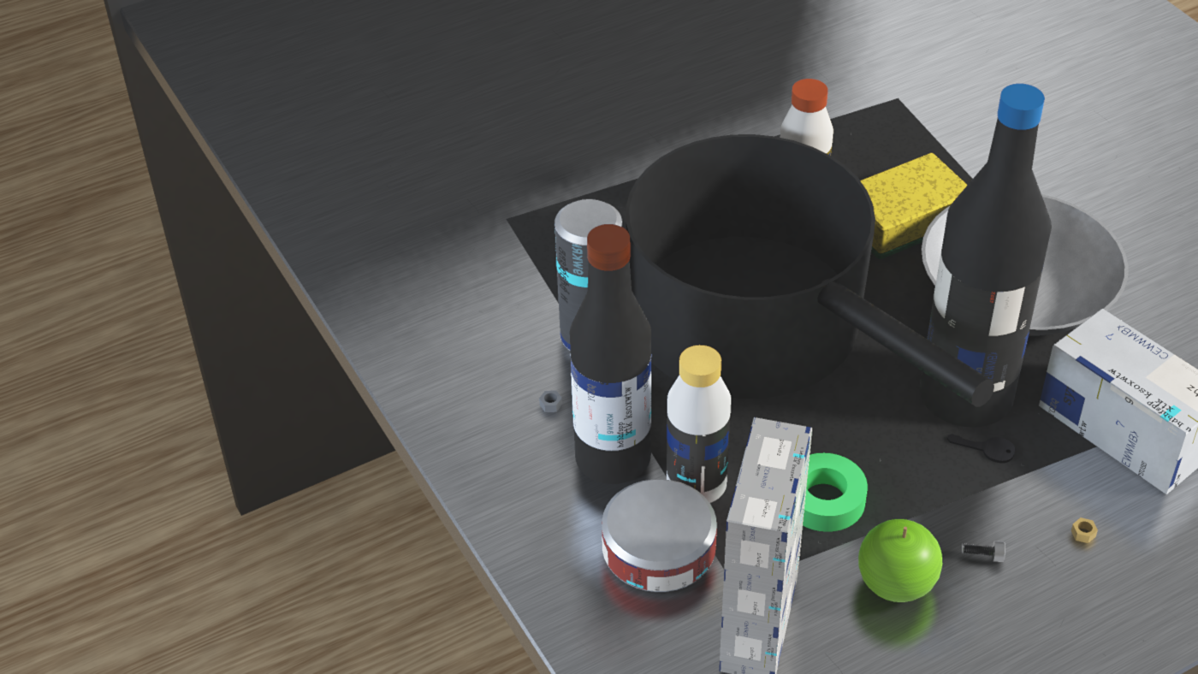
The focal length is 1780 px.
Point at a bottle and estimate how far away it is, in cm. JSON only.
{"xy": [611, 366], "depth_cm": 128.6}
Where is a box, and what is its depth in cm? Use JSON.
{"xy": [763, 546], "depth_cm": 114.6}
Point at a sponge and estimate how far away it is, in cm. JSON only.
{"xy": [910, 202], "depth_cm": 155.0}
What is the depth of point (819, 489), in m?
1.37
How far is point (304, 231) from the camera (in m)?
1.59
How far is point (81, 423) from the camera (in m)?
2.56
